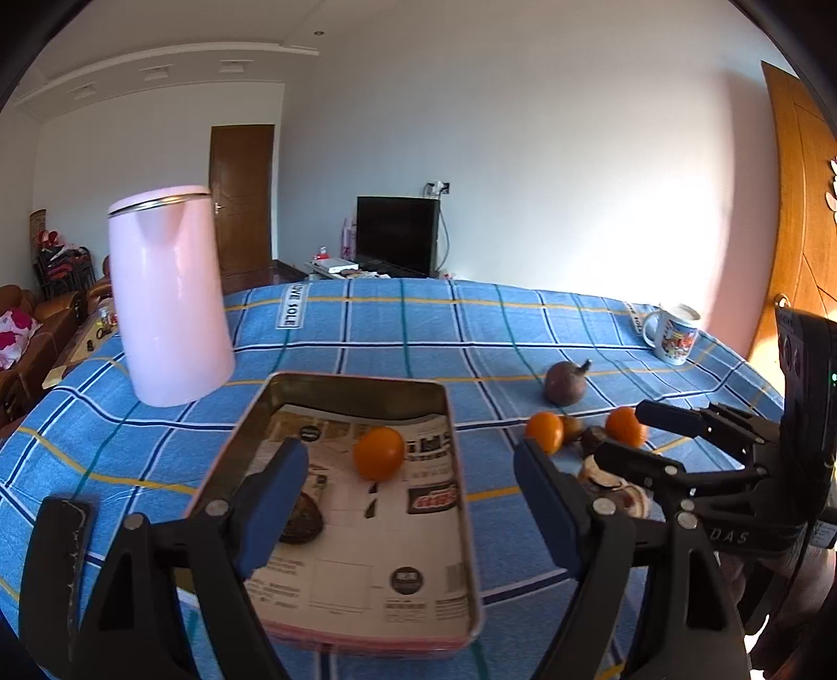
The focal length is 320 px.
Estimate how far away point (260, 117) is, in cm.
300.9
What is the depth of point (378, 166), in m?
2.038
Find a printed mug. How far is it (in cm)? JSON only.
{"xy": [674, 333], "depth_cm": 42.0}
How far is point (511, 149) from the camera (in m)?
1.267
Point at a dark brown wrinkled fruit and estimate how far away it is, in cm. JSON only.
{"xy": [301, 515], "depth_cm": 16.5}
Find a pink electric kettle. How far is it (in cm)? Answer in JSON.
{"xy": [167, 297], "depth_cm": 23.3}
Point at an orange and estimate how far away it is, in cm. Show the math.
Position in the image: (379, 453)
Endpoints: (352, 454), (406, 454)
Span in the image = 406 - 352 = 54 px
Actual span ≈ 3.8 cm
Depth = focal length * actual span / span in the image = 320 * 3.8 / 54 = 22.5 cm
